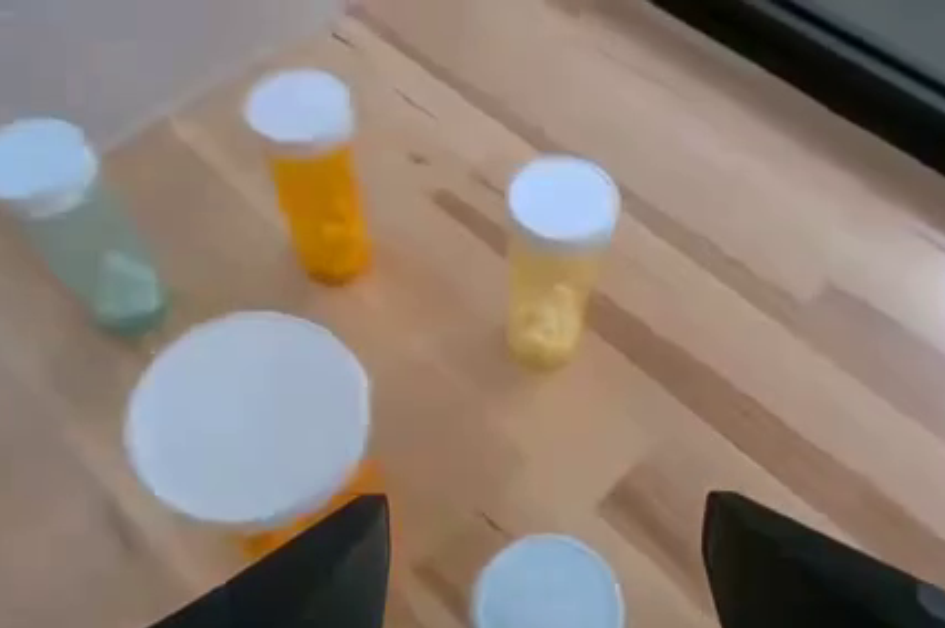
I'm trying to aim at the large white cap at pixel (248, 421) — tell me the sideways and up/down shift. Answer: left 56 mm, up 5 mm
Does the TCP fall short of the large white cap at pixel (248, 421) after 12 mm along its heading? Reply YES or NO. Answer: YES
